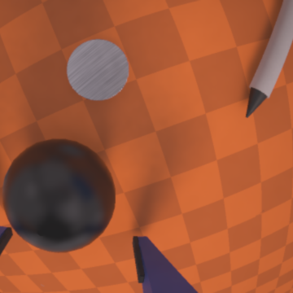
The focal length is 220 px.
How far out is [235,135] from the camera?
9.0cm

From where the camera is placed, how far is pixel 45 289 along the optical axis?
0.119 m

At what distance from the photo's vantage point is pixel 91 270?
11.2cm

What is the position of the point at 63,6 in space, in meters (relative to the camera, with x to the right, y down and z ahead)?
(-0.029, -0.053, 0.066)

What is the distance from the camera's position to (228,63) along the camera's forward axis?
7.9 cm

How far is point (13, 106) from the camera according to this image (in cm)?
7.7

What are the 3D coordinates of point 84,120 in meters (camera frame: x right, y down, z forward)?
(-0.024, -0.010, 0.082)

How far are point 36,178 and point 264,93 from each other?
84 mm

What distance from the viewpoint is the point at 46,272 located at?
0.111 metres

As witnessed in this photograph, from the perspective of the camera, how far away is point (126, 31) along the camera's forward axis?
0.072 meters

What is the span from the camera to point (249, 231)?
11.1 cm

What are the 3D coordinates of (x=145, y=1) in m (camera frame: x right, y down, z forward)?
(0.001, -0.053, 0.069)

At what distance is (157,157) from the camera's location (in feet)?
0.295
